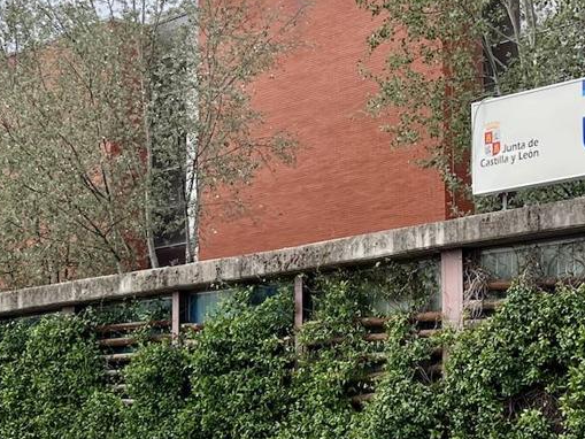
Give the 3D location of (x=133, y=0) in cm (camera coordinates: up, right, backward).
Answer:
(400, -288, -2505)

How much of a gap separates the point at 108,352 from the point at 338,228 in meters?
12.6

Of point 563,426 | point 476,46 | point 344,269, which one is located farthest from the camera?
point 476,46

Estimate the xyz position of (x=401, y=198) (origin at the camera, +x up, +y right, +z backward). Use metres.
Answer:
(0.45, 2.33, -28.76)

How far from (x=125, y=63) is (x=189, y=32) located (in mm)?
1364

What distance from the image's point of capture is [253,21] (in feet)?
91.2

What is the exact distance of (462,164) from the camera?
2441cm

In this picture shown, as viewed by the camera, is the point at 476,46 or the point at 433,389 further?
the point at 476,46

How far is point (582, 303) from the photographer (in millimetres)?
12013

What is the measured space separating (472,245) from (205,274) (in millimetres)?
4280

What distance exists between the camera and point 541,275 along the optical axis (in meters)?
12.8

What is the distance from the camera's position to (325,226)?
30.3 metres

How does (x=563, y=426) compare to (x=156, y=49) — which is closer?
(x=563, y=426)

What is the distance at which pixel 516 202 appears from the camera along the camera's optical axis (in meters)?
21.3

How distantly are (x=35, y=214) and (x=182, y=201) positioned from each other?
9.82ft

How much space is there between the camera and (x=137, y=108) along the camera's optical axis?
25278 millimetres

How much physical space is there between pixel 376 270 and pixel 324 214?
16.0m

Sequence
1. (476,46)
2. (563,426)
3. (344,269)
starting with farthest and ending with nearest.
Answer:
(476,46) > (344,269) > (563,426)

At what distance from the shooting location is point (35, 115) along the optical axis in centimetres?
2500

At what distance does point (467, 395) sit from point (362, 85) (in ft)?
57.9

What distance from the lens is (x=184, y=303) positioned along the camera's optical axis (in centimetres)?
1702

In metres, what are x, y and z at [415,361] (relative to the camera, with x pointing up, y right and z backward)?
(-1.42, 1.23, -13.50)

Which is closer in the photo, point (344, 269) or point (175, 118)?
point (344, 269)
